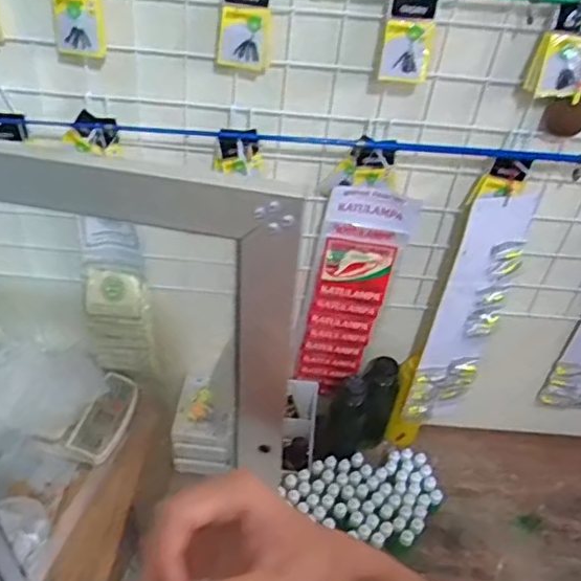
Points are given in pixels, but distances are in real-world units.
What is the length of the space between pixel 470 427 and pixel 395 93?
63.0 cm

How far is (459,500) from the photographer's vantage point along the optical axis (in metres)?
1.00

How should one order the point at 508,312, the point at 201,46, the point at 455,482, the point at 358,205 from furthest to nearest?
the point at 455,482 → the point at 508,312 → the point at 358,205 → the point at 201,46

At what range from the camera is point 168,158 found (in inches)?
30.84

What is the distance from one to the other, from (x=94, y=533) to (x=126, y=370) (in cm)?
25.3

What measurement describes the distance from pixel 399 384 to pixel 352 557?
65.6cm

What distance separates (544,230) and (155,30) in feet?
1.80

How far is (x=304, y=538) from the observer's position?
0.35 meters

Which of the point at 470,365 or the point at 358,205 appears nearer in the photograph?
the point at 358,205

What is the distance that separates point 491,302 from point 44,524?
0.68m

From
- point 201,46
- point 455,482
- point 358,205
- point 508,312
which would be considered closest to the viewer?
point 201,46

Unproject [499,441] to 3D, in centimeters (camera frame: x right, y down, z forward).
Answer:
(36.7, 26.6, 110.8)

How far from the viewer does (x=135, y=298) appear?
0.90m

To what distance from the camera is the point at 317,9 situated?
690mm

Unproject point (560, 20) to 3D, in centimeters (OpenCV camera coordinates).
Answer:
(26.8, -26.8, 65.2)

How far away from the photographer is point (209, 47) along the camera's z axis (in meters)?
0.71

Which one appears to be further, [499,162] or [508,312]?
[508,312]

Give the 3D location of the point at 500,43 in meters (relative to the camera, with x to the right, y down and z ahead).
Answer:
(0.227, -0.267, 0.704)

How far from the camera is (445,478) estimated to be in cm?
103.2

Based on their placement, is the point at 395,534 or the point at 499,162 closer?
the point at 499,162

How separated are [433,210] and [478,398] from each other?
36.5cm

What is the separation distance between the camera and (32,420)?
2.875ft

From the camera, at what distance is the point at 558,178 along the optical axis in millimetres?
786
